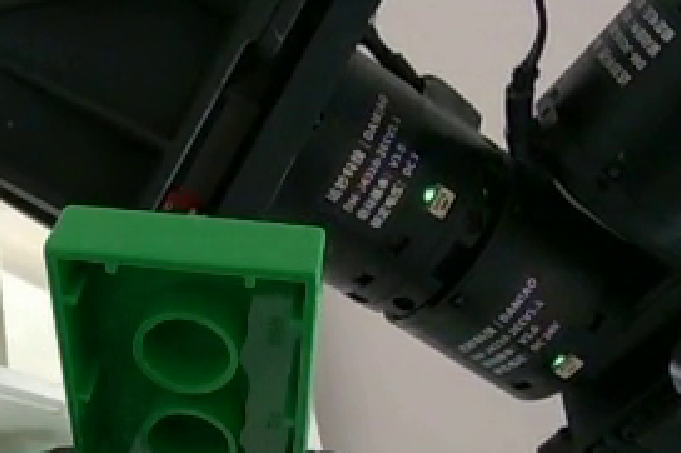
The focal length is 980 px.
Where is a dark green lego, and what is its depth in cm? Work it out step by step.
Location: (184, 314)
Edge pixels: (69, 396), (308, 416)
Size in the image = √((308 − 69)² + (416 − 396)²) = 240 px
Actual size ≈ 3.0 cm
Depth = focal length × actual size ÷ size in the image = 980 × 3.0 ÷ 240 = 12.2 cm
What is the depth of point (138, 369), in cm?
12.7
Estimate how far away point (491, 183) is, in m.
0.246
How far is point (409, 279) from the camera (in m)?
0.252
